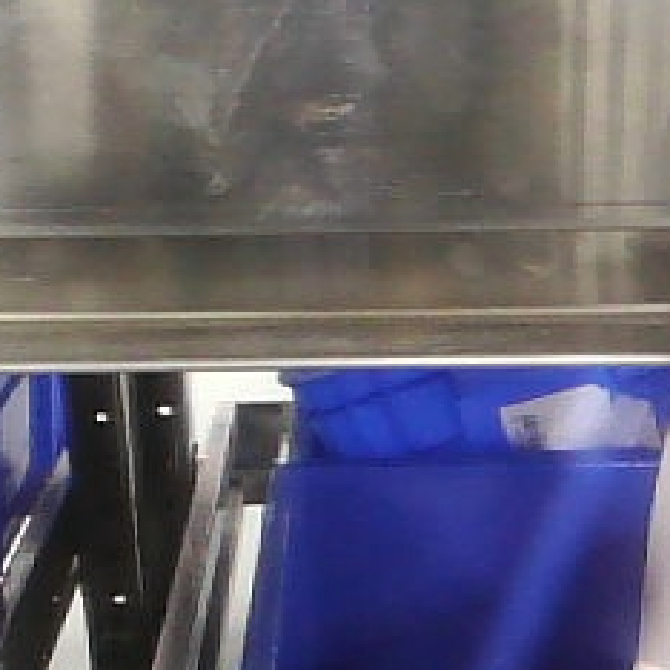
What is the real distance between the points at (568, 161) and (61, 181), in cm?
10.3
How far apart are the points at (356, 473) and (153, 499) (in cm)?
43.1
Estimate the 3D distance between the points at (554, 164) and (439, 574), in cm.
67.3
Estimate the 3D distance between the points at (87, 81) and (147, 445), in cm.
99.4
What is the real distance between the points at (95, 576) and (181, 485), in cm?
11.5
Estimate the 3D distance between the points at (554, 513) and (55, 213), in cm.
66.4
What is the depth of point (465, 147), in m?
0.286
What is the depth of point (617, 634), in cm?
92.0
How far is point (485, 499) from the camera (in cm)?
89.9
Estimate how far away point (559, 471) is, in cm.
90.6
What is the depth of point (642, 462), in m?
0.904
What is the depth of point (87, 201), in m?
0.289
